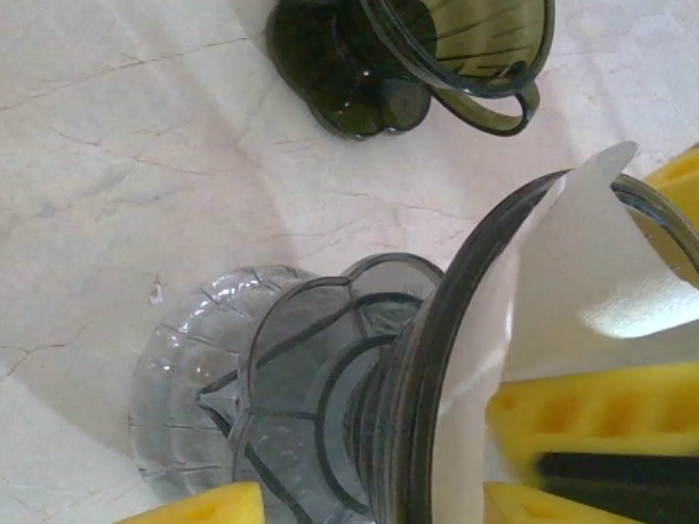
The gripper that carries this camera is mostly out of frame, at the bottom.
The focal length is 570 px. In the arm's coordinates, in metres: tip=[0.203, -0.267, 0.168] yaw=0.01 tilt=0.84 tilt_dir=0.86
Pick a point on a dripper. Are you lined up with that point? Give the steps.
Dripper: at (329, 425)
Going straight down, the gripper lands at: (369, 512)
Error right in the picture: about 0.025 m, after correcting for the viewing angle (in raw pixels, the point is left of the landing spot)
Error up in the picture: about 0.010 m
Picture right, in the arm's axes = (cos(yaw), sin(yaw)) = (cos(0.01), sin(0.01)) = (1.000, 0.010)
Picture up, in the arm's axes = (-sin(yaw), cos(yaw)) = (-0.010, 1.000)
Move = error right * picture right + error up * picture up = 0.025 * (1.000, 0.010) + 0.010 * (-0.010, 1.000) = (0.025, 0.010) m
New position = tip + move = (0.203, -0.267) + (0.025, 0.010) = (0.228, -0.257) m
Distance to move = sqrt(0.025^2 + 0.010^2) = 0.027 m
Lined up (within 0.02 m)? 0.027 >= 0.02, so no
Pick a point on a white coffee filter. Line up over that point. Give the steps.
White coffee filter: at (562, 280)
Going straight down, the gripper lands at: (369, 512)
Error right in the picture: about 0.027 m
Error up in the picture: about 0.038 m
Picture right, in the arm's axes = (cos(yaw), sin(yaw)) = (cos(0.01), sin(0.01)) = (1.000, 0.010)
Picture up, in the arm's axes = (-sin(yaw), cos(yaw)) = (-0.010, 1.000)
Move = error right * picture right + error up * picture up = 0.027 * (1.000, 0.010) + 0.038 * (-0.010, 1.000) = (0.027, 0.038) m
New position = tip + move = (0.203, -0.267) + (0.027, 0.038) = (0.230, -0.229) m
Distance to move = sqrt(0.027^2 + 0.038^2) = 0.047 m
Lined up already (within 0.02 m)? 0.047 >= 0.02, so no
